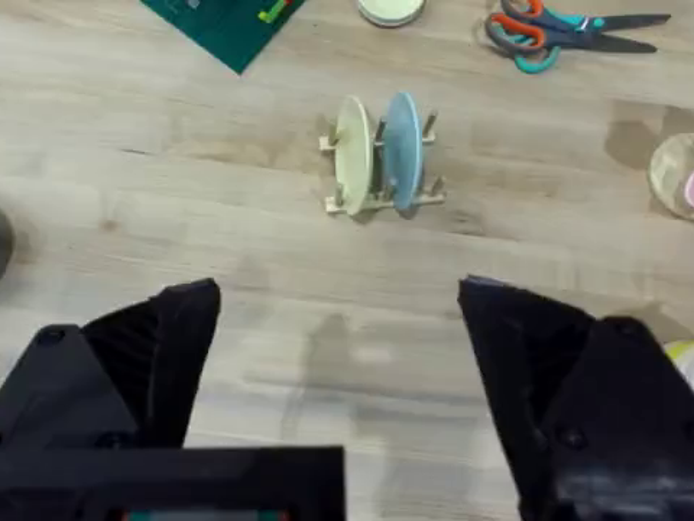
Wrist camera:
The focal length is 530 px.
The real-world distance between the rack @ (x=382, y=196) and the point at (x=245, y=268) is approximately six inches.
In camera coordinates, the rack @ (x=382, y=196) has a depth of twenty-two inches.
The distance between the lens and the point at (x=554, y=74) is twenty-four inches.
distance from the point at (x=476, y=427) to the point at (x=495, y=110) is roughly fourteen inches
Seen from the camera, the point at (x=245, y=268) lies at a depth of twenty-two inches.
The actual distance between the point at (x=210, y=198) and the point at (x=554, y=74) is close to sixteen inches.
